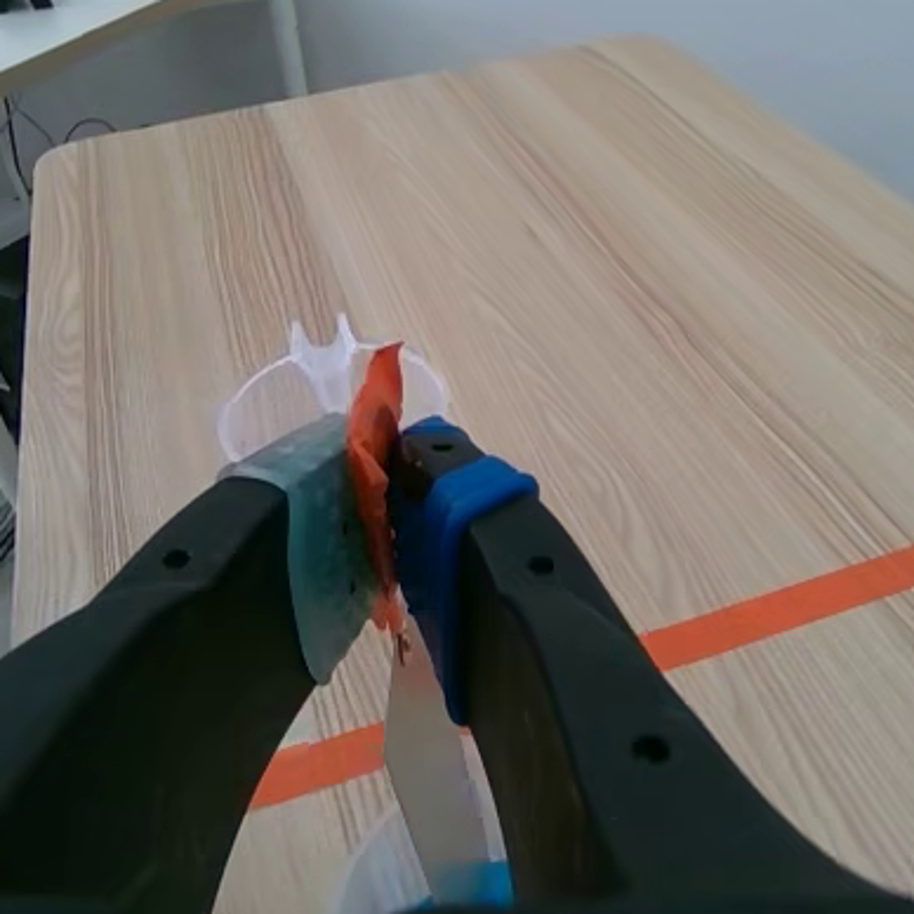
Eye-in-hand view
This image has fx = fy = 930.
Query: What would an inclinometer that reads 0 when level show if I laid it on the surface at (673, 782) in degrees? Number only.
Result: 21
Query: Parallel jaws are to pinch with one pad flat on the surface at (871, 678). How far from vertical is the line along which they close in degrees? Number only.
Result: 0
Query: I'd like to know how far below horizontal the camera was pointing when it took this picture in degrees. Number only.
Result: 43
